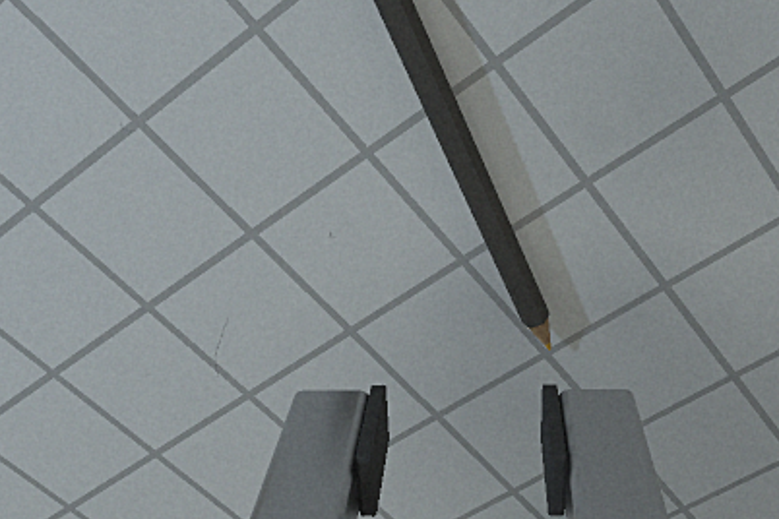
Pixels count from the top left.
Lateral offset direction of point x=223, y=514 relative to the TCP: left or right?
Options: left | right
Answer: left
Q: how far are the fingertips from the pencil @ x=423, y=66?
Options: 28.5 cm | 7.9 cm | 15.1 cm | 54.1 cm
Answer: 7.9 cm
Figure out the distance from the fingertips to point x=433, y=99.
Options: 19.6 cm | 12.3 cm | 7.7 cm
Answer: 7.7 cm
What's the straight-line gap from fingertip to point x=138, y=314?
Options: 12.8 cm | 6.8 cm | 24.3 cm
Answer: 12.8 cm
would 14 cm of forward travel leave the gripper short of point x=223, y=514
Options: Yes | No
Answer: No
